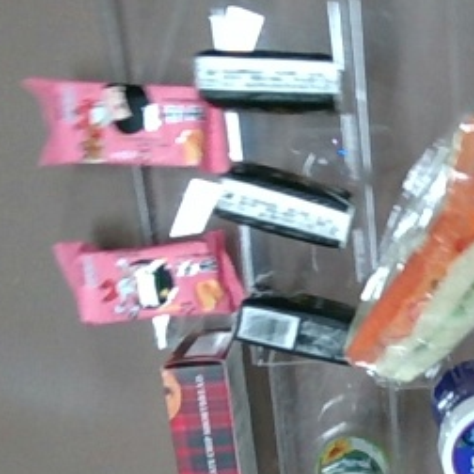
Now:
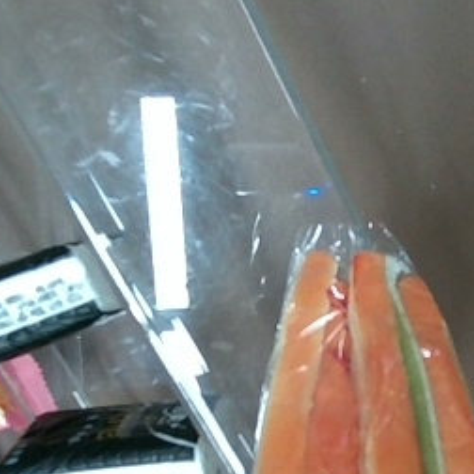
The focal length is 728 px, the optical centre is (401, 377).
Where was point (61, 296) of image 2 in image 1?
[318, 83]
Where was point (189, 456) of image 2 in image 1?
[344, 209]
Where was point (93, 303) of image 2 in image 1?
[333, 95]
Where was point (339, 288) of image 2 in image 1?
out of view
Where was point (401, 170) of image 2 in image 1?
out of view
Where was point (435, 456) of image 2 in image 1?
out of view
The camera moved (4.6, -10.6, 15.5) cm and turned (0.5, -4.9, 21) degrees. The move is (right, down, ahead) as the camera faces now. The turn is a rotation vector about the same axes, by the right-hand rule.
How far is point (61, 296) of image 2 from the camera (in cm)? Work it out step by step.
Same point in image 1: (318, 83)
Lens distortion: small
Without the rotation = (318, 83) rotated by (-0.5, 4.9, -21) degrees = (282, 131)
Shift in x = 282 - 61 = 221 px
Pixels from centre = 282 - 401 = -119 px
Depth = (focal length × move right - pixels from centre × move ahead) / shift = (728 × 4.6 - (-119) × 15.5) / 221 = (3348.8 - (-1844.5)) / 221 = 5193.3 / 221 = 23.5 cm
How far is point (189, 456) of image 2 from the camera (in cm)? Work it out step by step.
Same point in image 1: (344, 209)
Lens distortion: small
Without the rotation = (344, 209) rotated by (-0.5, 4.9, -21) degrees = (350, 237)
Shift in y = 237 - 456 = -219 px
Pixels from centre = 237 - 377 = -140 px
Depth = (focal length × move down - pixels from centre × move ahead) / shift = (728 × (-10.6) - (-140) × 15.5) / (-219) = (-7716.8 - (-2170)) / (-219) = -5546.8 / (-219) = 25.3 cm
